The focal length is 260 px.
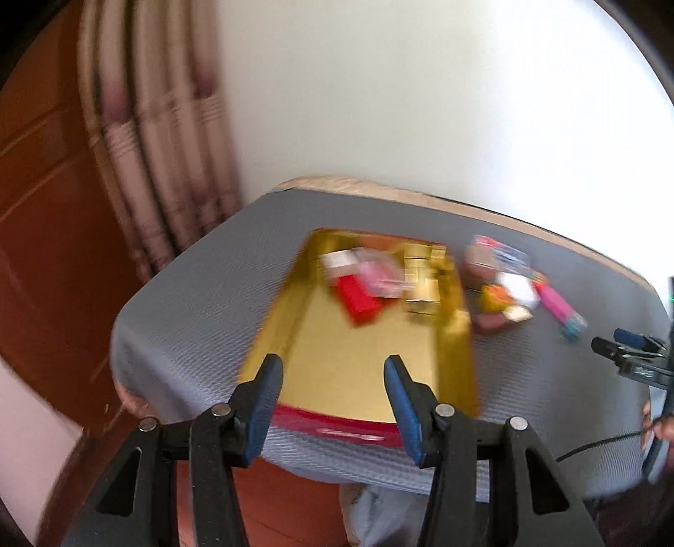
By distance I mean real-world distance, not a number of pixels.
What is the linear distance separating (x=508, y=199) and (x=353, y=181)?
0.388 metres

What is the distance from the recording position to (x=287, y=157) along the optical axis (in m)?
0.696

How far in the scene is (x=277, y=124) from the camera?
0.630m

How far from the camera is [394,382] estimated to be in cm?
9.7

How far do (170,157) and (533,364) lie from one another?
91.4cm

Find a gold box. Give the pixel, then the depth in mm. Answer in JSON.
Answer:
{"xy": [421, 278], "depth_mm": 308}

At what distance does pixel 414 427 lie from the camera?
0.070 m

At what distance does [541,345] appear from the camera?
0.253 meters

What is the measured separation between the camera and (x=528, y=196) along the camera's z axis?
43.2 cm

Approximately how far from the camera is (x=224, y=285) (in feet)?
1.114

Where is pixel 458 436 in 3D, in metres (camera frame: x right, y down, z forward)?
(0.038, 0.044, 0.060)

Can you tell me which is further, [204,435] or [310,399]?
[310,399]

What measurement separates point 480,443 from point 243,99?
89.3cm

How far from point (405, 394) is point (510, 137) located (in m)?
0.579

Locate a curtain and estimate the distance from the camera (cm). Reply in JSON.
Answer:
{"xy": [160, 139], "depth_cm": 51.0}

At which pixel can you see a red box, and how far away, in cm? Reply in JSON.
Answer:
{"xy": [358, 301], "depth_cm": 28.9}

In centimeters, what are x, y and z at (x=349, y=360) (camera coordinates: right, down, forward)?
(1.9, 7.5, 25.5)

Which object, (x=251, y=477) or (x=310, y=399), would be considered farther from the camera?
(x=251, y=477)

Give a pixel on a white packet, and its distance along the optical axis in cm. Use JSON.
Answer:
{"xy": [520, 288], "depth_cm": 27.5}

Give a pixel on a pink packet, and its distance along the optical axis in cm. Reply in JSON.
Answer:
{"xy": [379, 274], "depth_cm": 30.2}

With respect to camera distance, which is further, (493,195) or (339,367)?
(493,195)

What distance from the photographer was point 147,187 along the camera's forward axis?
0.539 metres

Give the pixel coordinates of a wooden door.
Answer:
[38, 211]
